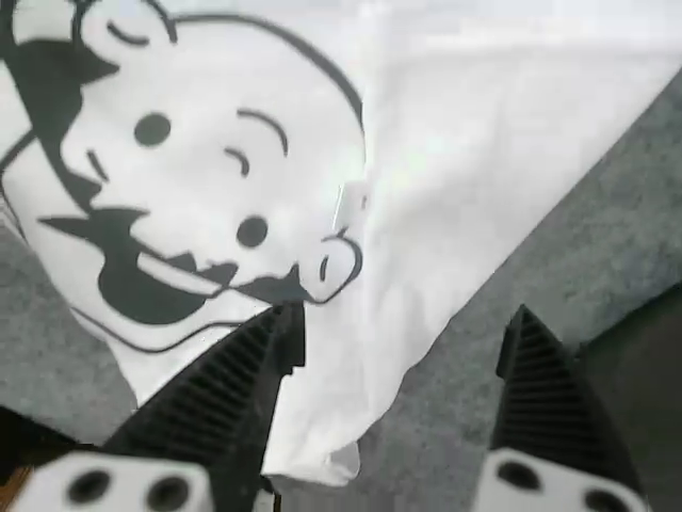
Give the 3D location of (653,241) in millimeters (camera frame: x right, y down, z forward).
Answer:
(111, -3, 170)

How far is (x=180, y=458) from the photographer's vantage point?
0.080m

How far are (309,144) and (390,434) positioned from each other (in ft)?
0.520

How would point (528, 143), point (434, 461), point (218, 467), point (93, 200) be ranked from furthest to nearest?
point (434, 461) → point (93, 200) → point (528, 143) → point (218, 467)

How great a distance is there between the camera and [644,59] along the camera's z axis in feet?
0.451

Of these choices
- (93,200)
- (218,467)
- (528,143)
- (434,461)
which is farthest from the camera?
(434,461)

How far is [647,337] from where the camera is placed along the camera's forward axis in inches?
6.96

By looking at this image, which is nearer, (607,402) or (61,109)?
(61,109)

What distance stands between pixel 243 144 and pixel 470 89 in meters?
0.075

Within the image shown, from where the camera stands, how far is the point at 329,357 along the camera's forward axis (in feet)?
0.716

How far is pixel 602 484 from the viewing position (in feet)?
0.232

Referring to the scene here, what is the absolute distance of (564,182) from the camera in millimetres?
161

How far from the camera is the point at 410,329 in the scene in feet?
0.668

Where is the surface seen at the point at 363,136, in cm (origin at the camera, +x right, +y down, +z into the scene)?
(0.9, -3.7, 15.8)

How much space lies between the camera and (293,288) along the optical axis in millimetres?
196

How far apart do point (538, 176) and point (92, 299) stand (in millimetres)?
185

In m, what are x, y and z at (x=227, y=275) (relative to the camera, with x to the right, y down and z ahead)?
(-0.043, 0.010, 0.195)

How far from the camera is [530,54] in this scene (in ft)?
0.458

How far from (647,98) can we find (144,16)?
150mm

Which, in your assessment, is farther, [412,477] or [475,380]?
[412,477]

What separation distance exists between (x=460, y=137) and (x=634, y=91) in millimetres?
50

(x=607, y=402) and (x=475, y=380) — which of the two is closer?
(x=607, y=402)

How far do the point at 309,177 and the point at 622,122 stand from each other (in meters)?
0.099
